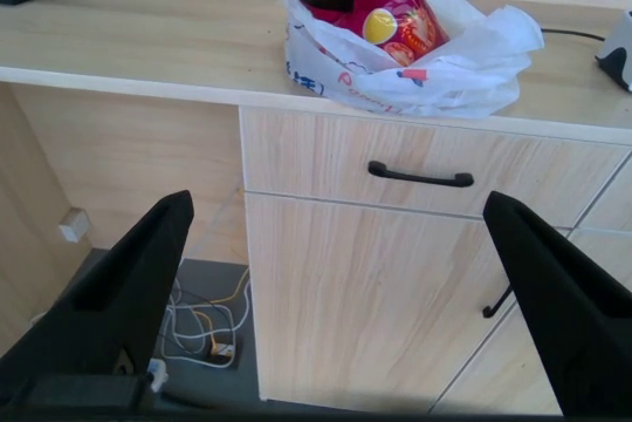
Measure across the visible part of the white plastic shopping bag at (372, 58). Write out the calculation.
Real span ≈ 25.3 cm
Opposite edges: (287, 58), (529, 58)
Apparent span = 529 - 287 = 242 px
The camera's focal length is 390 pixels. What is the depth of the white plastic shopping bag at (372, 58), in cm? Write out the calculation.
Depth = focal length × real span / apparent span = 390 × 25.3 / 242 = 40.8 cm
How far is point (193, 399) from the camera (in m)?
1.133
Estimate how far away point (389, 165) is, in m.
0.486
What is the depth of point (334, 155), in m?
0.483
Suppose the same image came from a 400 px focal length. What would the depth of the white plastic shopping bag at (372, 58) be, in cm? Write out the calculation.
Depth = focal length × real span / apparent span = 400 × 25.3 / 242 = 41.8 cm
